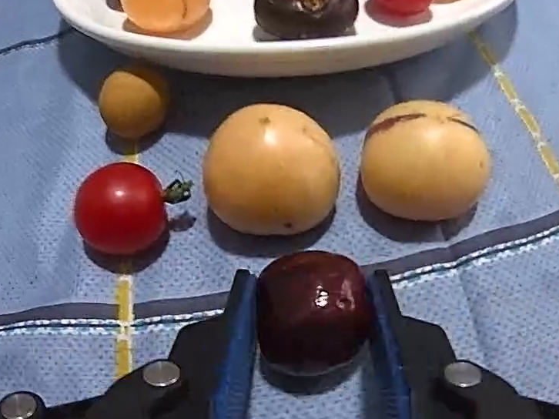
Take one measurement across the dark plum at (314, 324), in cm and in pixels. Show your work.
Actual span ≈ 3.2 cm
Opposite edges: (314, 250), (314, 376)
Apparent span = 376 - 250 = 126 px
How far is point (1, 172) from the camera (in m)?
0.17
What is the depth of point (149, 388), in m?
0.07
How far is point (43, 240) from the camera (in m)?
0.15
